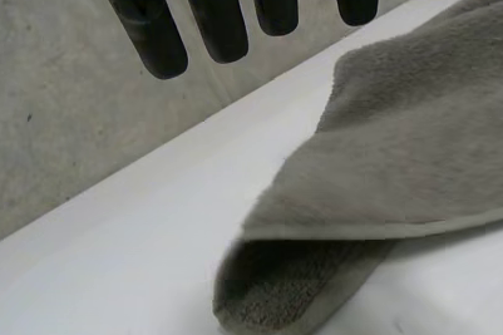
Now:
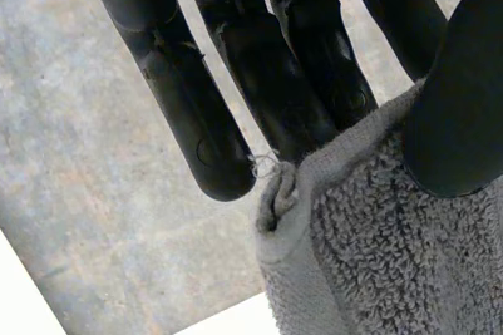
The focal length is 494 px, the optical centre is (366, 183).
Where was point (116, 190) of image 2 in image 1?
out of view
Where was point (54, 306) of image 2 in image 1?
out of view
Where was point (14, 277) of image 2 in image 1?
out of view
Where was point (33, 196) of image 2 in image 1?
out of view
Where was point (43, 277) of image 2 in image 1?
out of view
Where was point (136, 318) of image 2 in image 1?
out of view
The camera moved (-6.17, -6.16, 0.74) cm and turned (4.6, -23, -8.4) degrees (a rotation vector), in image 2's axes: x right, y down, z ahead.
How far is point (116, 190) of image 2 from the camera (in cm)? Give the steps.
In image 1: out of view, so can't triangulate
Depth by eye: about 59.5 cm
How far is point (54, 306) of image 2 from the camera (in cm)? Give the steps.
In image 1: out of view, so can't triangulate
Depth by eye: about 60.1 cm
